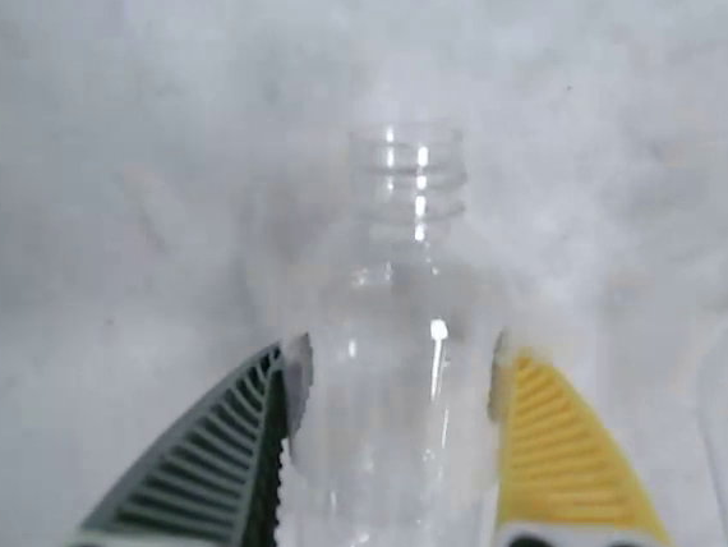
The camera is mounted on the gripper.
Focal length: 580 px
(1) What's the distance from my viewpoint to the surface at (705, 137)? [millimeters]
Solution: 116 millimeters
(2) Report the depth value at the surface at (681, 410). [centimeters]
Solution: 13.9 centimeters
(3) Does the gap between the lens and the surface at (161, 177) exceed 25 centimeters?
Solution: Nope
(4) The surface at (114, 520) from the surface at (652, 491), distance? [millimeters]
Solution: 127 millimeters
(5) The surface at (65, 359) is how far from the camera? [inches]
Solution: 5.3 inches
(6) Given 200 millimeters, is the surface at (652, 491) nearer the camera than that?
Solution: Yep
